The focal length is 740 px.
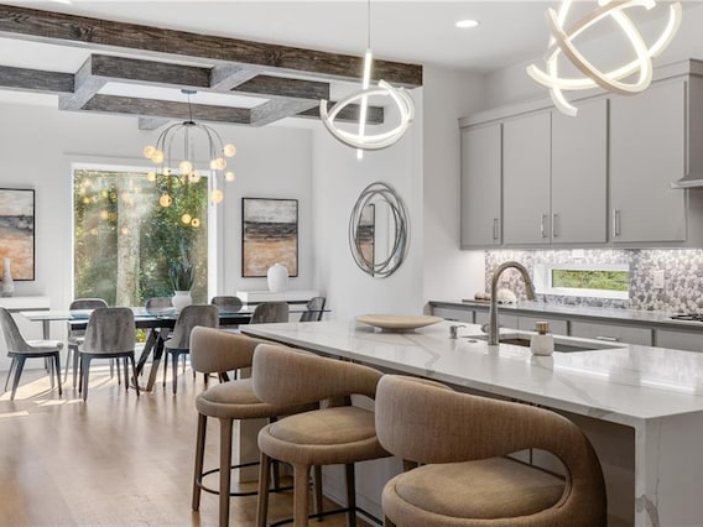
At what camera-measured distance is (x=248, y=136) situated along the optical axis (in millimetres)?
9107

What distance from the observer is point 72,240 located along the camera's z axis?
828 cm

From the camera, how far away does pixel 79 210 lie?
8442 millimetres

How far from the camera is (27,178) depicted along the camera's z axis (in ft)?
26.1

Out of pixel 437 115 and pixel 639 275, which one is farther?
pixel 437 115

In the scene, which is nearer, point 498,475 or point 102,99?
point 498,475

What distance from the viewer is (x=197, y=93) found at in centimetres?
739

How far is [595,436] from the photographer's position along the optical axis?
2.32m

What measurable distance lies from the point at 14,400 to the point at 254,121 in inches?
144

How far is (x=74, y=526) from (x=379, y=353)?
66.2 inches

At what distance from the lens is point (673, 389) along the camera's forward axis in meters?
2.07

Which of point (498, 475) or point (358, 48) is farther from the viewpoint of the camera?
point (358, 48)

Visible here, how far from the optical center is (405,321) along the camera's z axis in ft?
11.6

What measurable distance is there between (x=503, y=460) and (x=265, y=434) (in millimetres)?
863

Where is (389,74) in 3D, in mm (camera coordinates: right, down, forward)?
(314, -1574, 6215)

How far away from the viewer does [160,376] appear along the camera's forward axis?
7507mm

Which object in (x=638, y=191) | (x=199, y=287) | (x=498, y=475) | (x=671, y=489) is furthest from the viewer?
(x=199, y=287)

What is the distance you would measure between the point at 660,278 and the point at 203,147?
5567 mm

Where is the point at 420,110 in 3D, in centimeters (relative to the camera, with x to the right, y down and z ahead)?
(59, -132, 646)

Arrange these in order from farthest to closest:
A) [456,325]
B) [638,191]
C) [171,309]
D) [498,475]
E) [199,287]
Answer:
[199,287] > [171,309] > [638,191] > [456,325] > [498,475]

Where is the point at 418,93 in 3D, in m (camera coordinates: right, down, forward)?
(0.58, -1.48, 6.47)

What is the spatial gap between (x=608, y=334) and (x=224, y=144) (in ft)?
18.4

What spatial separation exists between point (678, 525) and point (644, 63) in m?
1.64
